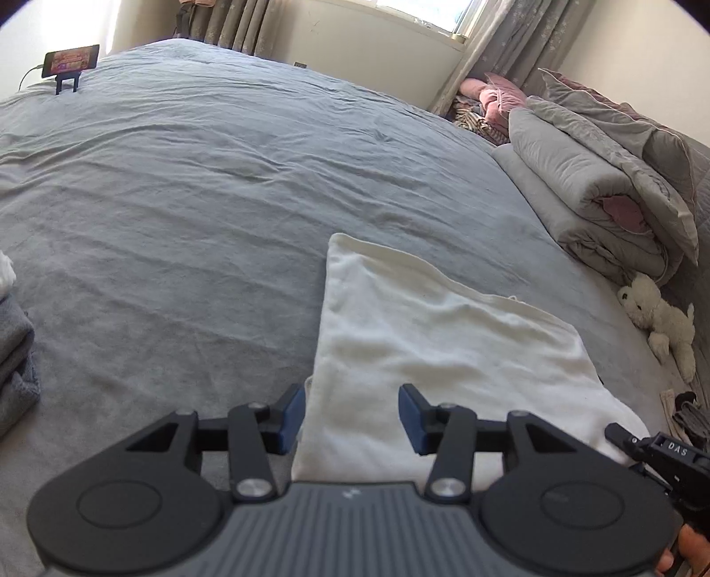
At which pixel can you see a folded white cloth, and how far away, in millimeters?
(444, 355), 268 millimeters

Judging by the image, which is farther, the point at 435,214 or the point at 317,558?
the point at 435,214

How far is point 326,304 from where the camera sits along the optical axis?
0.246 metres

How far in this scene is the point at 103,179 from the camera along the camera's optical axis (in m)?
0.274

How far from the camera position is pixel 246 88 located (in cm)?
64.7

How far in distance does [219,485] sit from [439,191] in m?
0.552

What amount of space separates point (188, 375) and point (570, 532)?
0.207 meters

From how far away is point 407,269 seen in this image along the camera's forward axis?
0.318 meters

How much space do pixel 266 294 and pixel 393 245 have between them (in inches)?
6.82

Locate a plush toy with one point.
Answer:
(661,319)

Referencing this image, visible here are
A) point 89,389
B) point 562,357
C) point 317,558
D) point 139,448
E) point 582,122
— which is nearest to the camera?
point 317,558

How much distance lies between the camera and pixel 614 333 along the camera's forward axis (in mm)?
472

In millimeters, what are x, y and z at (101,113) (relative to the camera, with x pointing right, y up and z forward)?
(-439, 350, 378)

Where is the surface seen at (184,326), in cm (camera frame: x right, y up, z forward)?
(-11.6, -1.0, 21.0)

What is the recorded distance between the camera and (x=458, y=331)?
0.299 meters

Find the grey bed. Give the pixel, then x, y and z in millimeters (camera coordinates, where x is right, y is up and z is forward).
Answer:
(200, 186), at (-165, 139, 320)

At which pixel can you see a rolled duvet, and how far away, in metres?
[590,186], 0.549 metres

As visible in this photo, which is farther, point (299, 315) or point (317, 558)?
point (299, 315)

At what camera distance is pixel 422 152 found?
2.284 ft

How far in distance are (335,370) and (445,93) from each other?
2.259 meters

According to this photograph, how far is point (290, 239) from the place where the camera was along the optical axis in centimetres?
31.1
